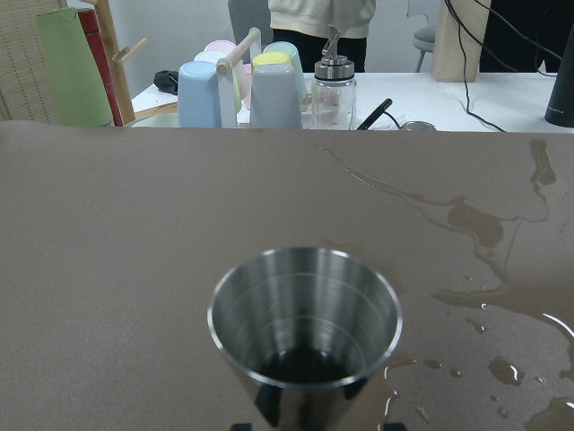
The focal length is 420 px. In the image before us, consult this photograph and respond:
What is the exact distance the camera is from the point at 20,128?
1.756 ft

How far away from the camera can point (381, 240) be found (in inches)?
12.56

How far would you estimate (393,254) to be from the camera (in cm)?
30.4

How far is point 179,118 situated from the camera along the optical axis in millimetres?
583

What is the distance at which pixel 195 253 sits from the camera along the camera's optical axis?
1.021 feet

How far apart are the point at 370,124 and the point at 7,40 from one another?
47.60 inches

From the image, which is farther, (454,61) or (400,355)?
(454,61)

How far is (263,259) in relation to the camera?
120mm

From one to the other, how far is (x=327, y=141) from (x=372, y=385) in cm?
31.8

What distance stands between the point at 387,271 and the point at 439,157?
0.658 feet

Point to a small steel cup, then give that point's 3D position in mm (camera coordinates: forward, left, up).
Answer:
[305, 328], at (129, -6, -34)

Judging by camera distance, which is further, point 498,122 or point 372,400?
point 498,122

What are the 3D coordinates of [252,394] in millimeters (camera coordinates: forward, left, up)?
(104, 9, -44)

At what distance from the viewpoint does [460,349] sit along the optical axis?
0.759ft

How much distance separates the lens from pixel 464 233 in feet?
1.063

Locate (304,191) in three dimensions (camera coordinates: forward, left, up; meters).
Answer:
(0.385, -0.016, 0.024)

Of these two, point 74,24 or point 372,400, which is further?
point 74,24

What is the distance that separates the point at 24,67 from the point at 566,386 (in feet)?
5.322
